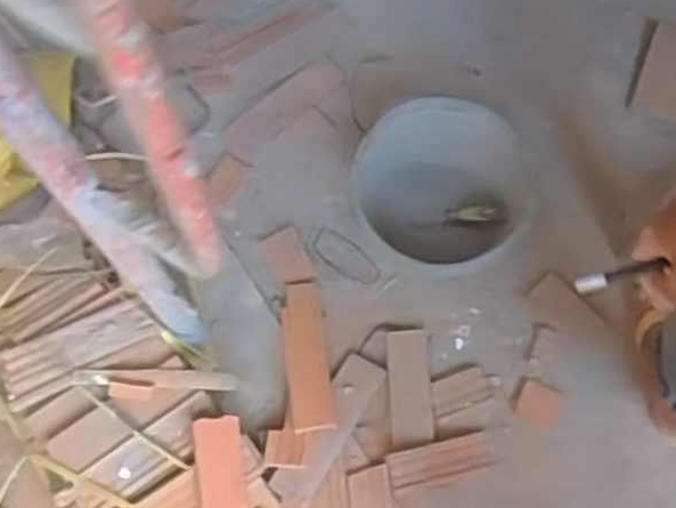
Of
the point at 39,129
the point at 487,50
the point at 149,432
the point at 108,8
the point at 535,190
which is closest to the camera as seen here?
the point at 108,8

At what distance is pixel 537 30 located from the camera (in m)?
1.445

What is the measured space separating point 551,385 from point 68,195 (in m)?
0.795

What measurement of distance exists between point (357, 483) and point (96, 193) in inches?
25.37

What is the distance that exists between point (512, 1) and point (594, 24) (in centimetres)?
15.0

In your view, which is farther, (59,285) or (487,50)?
(487,50)

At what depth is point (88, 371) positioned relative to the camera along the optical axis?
1182 mm

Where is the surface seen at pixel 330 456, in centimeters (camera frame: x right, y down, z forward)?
(-1.1, 29.0, 120.0)

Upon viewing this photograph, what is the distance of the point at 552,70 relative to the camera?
1427mm

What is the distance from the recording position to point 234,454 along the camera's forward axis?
3.785ft

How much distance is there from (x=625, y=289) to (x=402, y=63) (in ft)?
1.752

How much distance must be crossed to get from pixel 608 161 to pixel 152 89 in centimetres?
110.3

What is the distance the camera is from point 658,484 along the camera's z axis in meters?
1.196

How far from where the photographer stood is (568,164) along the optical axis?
1.343 metres

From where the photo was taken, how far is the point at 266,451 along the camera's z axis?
46.86 inches

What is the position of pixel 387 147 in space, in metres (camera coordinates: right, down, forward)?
(0.074, -0.159, 1.242)

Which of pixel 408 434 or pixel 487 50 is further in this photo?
pixel 487 50

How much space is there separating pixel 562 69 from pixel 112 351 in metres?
0.876

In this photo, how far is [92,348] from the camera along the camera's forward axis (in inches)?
46.70

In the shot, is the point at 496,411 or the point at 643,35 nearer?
the point at 496,411

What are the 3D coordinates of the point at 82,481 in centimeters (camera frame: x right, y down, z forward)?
(-34.6, 30.8, 114.4)

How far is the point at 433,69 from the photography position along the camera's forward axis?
144.2cm

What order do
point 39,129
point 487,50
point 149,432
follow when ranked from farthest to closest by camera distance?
point 487,50, point 149,432, point 39,129
